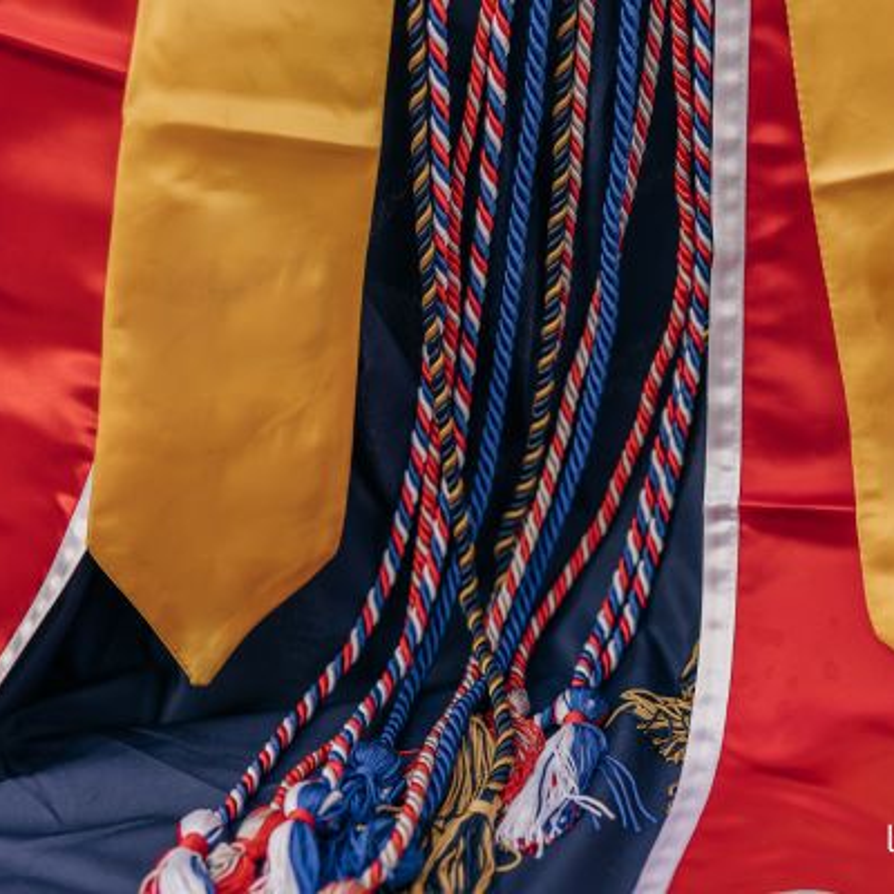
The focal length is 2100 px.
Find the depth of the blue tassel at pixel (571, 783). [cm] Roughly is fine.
Around 95 cm
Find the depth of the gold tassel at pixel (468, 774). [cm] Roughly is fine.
Around 97 cm
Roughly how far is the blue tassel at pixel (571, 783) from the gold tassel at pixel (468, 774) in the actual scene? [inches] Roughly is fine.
Around 2 in
